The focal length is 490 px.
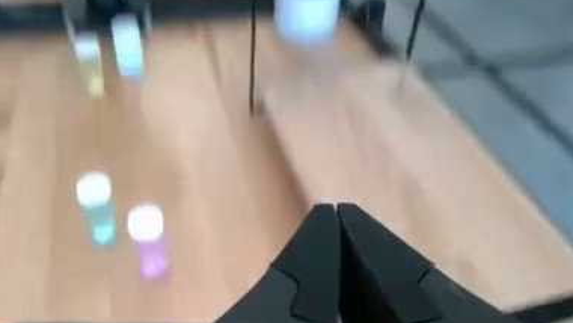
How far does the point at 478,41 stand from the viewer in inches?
101.91

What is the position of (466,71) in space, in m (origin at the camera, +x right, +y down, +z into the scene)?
(0.880, -0.440, 2.366)

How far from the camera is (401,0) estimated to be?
2837mm

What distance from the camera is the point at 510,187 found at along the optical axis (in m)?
0.442

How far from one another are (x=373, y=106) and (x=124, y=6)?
0.396 m

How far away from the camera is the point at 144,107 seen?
1.880 ft

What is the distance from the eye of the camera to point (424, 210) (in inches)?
16.39

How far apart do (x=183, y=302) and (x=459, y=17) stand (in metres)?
2.783

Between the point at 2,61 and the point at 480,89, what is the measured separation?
207.5 centimetres

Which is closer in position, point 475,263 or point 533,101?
point 475,263

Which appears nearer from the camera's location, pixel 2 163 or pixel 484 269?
pixel 484 269

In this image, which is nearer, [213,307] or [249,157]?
[213,307]

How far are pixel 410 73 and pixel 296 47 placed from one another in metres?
0.191

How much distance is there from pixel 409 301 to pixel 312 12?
2.203 ft

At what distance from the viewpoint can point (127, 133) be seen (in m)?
0.537

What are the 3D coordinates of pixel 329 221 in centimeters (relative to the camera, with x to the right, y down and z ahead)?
(0.8, 1.2, 9.5)

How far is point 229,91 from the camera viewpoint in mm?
609

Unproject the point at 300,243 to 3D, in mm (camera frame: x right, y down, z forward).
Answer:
(2, 14, 84)

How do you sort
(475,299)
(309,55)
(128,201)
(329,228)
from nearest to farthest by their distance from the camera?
(475,299) < (329,228) < (128,201) < (309,55)

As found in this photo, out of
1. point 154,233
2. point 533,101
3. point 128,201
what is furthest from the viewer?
point 533,101

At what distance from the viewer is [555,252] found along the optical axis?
1.282ft

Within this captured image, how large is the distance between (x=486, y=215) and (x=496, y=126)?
179.8 centimetres

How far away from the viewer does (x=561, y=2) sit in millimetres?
3033
